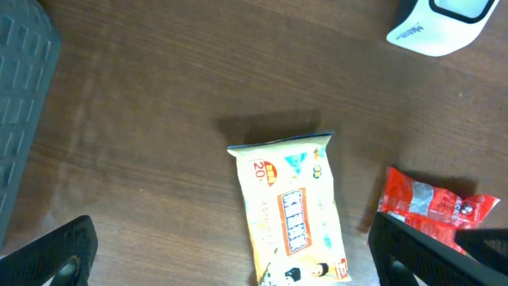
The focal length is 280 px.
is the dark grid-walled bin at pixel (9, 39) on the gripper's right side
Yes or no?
No.

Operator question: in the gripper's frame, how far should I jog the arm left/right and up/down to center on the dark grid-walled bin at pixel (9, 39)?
19.3 cm to the left, 3.9 cm up.

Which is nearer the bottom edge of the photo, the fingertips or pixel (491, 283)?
Pixel (491, 283).

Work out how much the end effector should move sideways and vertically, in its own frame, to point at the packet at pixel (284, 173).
6.1 cm to the right, 12.4 cm down.

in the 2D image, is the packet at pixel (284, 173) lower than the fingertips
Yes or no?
No.

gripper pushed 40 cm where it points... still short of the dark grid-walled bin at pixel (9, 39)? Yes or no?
No.

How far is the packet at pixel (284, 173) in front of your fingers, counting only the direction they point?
21.4 cm.

